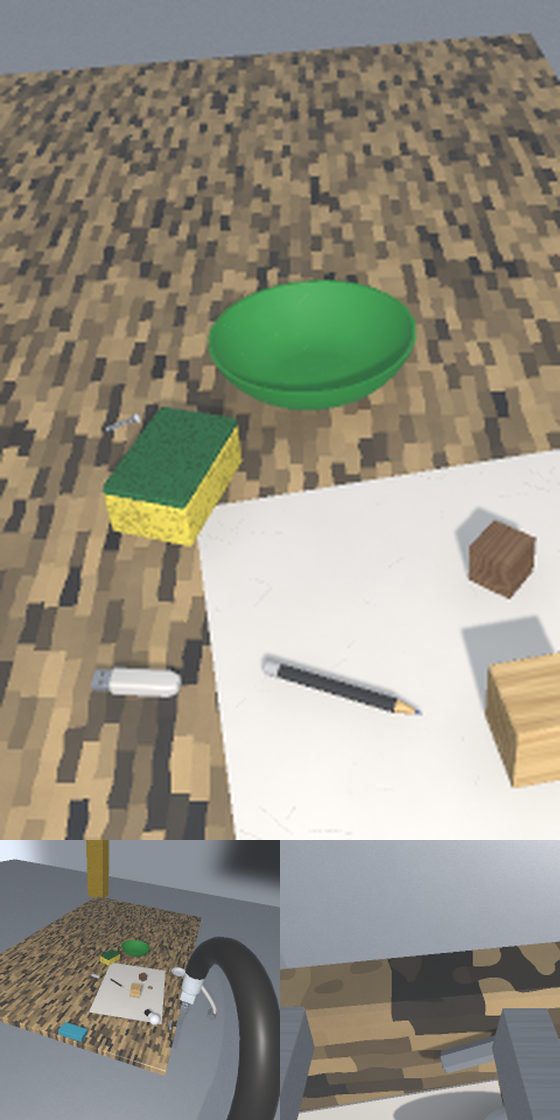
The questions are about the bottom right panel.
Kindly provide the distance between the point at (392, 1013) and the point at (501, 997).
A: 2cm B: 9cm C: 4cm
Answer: C
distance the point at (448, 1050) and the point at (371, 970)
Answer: 5cm
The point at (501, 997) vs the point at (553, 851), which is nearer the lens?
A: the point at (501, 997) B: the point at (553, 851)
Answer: A
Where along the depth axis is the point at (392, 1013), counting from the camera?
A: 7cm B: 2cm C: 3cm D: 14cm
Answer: D
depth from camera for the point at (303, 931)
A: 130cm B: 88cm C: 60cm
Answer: B
